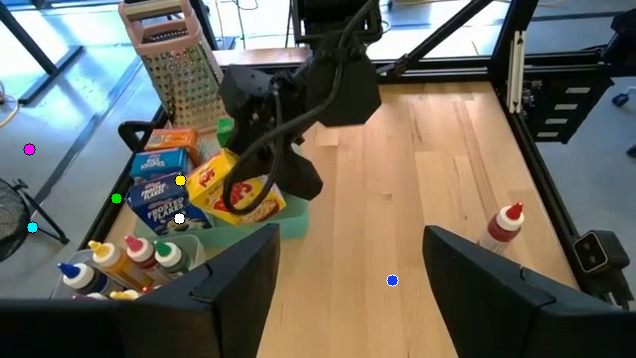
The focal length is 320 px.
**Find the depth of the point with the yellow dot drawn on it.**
43.2 cm

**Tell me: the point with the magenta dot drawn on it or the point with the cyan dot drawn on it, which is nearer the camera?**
the point with the cyan dot drawn on it

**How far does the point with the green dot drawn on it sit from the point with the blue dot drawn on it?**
48.8 cm

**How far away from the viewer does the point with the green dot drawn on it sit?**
56.5 cm

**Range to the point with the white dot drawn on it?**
45.8 cm

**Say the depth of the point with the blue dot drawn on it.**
45.0 cm

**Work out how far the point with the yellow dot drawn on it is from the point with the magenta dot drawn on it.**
223.3 cm

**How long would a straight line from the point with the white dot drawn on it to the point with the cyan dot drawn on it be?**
160.2 cm

